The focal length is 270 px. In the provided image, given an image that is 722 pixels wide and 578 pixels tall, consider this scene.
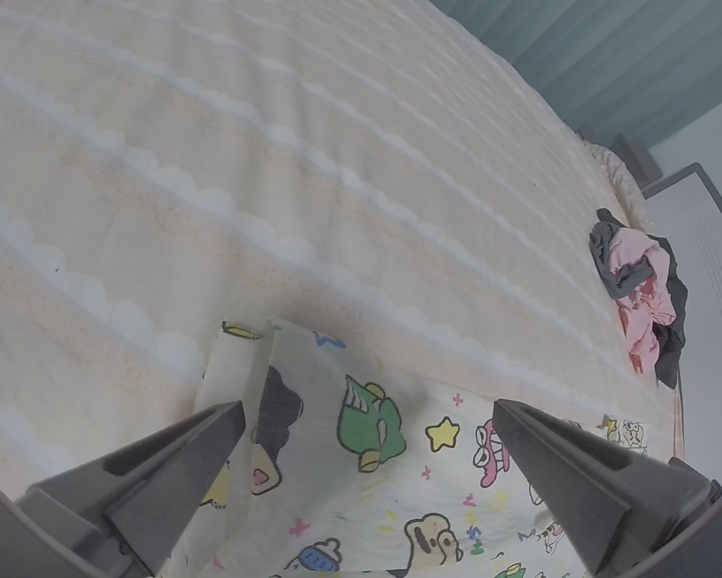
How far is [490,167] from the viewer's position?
0.30 meters

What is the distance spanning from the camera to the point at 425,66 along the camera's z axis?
340 mm

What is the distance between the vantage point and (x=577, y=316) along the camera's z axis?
0.29 m

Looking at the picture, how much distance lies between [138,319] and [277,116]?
0.17 metres

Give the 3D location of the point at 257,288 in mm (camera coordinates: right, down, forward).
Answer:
(-53, 0, 136)

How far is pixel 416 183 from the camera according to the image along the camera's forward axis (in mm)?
224

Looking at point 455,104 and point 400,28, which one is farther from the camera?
point 400,28

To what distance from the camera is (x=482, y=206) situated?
0.26 meters

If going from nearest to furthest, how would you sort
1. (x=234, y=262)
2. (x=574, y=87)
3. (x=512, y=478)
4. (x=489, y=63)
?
(x=234, y=262), (x=512, y=478), (x=489, y=63), (x=574, y=87)

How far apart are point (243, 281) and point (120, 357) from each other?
0.230ft

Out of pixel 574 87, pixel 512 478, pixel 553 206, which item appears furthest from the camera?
pixel 574 87

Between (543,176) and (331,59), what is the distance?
39.3cm

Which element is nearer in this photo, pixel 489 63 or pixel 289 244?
pixel 289 244

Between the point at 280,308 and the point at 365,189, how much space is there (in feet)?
0.36

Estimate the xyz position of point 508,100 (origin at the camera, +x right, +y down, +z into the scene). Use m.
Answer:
(0.337, -0.426, 0.491)

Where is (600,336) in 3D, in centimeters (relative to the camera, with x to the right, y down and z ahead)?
(35.2, 7.4, 32.0)

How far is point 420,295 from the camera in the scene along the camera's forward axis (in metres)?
0.18

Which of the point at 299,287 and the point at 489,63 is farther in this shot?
the point at 489,63

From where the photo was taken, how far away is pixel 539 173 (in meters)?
0.39

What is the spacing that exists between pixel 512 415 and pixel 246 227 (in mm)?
150

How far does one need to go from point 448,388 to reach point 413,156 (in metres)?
0.20

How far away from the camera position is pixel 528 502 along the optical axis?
16.6cm

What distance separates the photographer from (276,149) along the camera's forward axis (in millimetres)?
168
